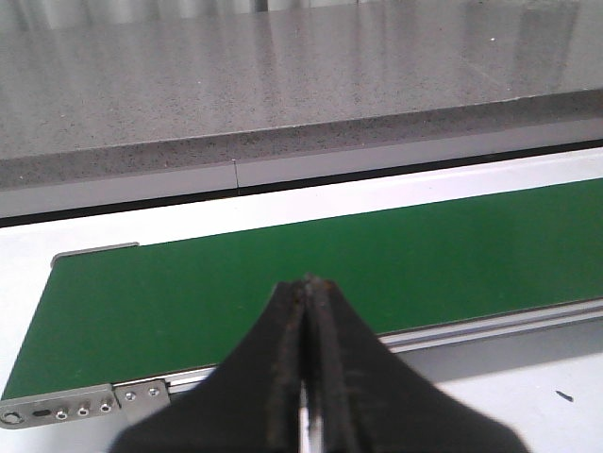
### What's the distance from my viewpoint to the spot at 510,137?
63.1 cm

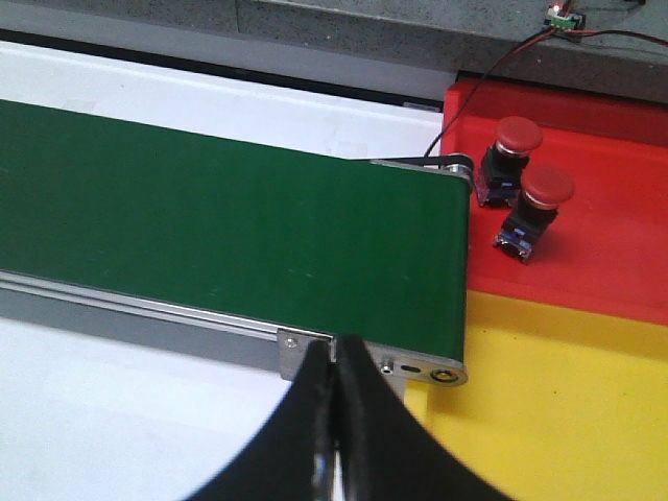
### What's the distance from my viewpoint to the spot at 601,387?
36.0 cm

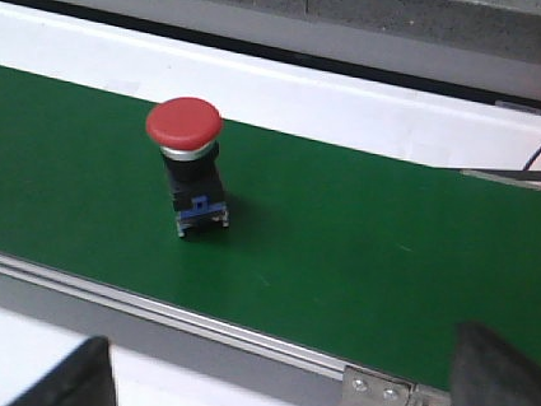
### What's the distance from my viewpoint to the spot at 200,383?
37.7 cm

